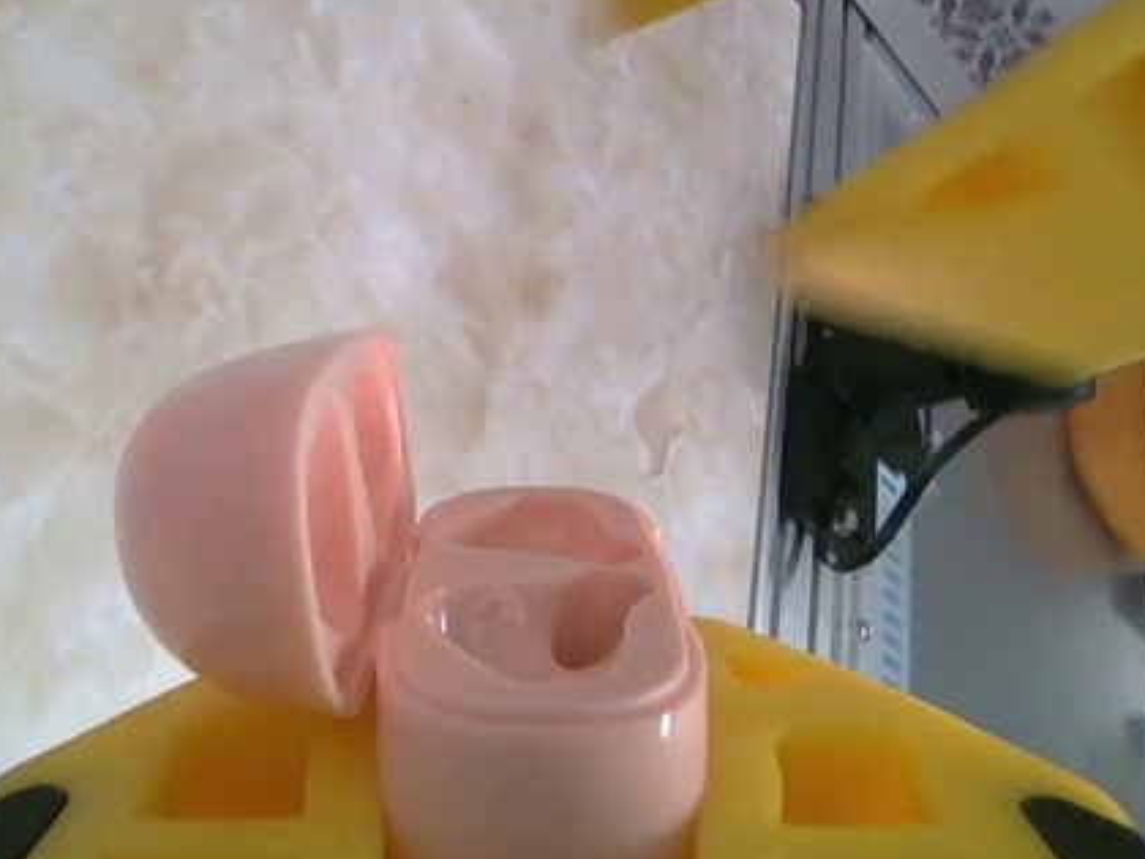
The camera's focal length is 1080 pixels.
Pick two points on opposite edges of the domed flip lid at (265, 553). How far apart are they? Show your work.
Actual size ≈ 2.2 cm
Opposite edges: (265, 353), (265, 696)
Size in pixels = 696 − 353 = 343 px
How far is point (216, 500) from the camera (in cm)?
6.1
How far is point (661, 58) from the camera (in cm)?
53.1
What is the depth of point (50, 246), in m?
0.273
